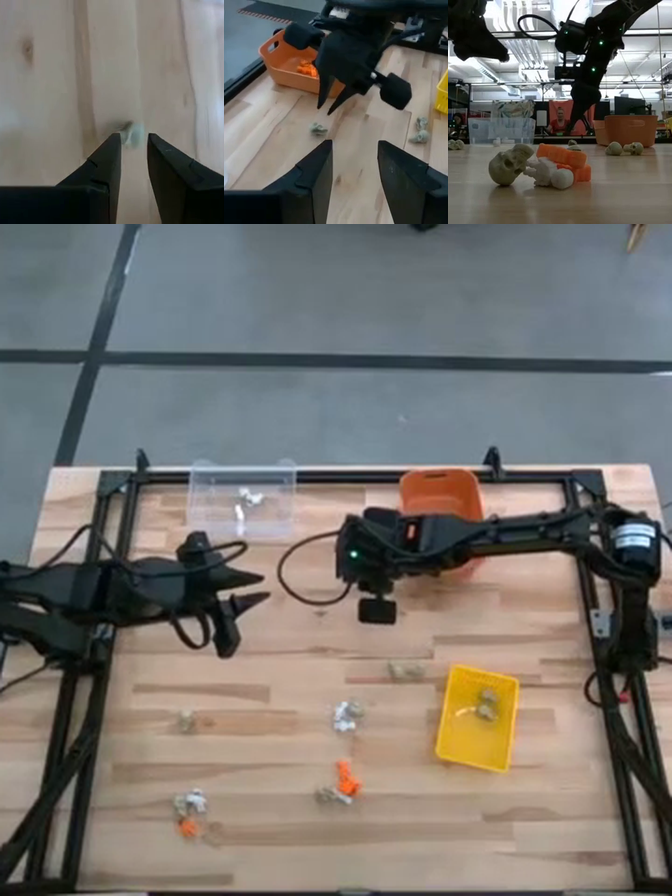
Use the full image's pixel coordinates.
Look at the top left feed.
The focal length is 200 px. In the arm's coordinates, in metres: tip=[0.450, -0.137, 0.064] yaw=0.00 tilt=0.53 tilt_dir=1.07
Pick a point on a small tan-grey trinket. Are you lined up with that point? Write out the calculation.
Small tan-grey trinket: pixel (133, 134)
Where the gripper would land: (110, 140)
Offset right in the picture ~ 0.014 m
Offset up in the picture ~ 0.005 m
Picture right, in the arm's axes = (cos(yaw), sin(yaw)) = (cos(0.00), sin(0.00)) = (1.000, 0.000)
Picture up, in the arm's axes = (-sin(yaw), cos(yaw)) = (0.000, 1.000)
Move = offset right * picture right + offset up * picture up = 0.014 * (1.000, 0.000) + 0.005 * (0.000, 1.000) = (0.014, 0.005) m
Target = tip + move = (0.450, -0.137) + (0.014, 0.005) = (0.464, -0.132) m
Distance to move = sqrt(0.014**2 + 0.005**2) = 0.015 m
Lined up (within 0.02 m)? 0.015 < 0.02, so yes
